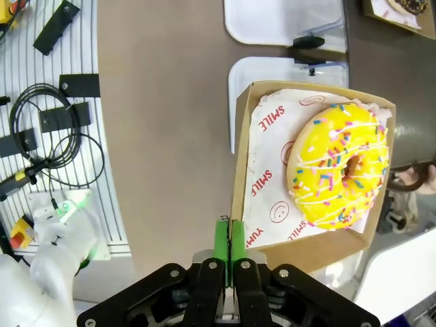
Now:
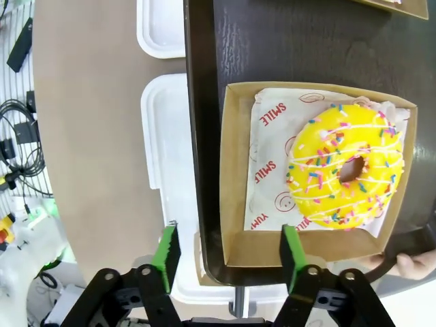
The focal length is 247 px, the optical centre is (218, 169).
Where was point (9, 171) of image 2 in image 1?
[29, 164]
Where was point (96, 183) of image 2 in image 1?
[168, 156]
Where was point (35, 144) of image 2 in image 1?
[65, 131]
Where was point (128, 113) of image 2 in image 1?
[209, 88]
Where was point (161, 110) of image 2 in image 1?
[243, 86]
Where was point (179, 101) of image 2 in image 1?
[257, 80]
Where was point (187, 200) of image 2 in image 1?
hidden
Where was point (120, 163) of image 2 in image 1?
[197, 134]
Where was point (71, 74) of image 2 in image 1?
[148, 50]
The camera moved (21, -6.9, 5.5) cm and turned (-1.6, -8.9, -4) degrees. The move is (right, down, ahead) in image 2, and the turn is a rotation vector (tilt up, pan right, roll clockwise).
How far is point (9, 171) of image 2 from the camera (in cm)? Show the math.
In image 1: (29, 164)
Lens distortion: too large to triangulate
Estimated depth ≈ 57.1 cm
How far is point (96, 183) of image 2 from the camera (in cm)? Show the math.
In image 1: (168, 156)
Lens distortion: too large to triangulate
Estimated depth ≈ 42.8 cm
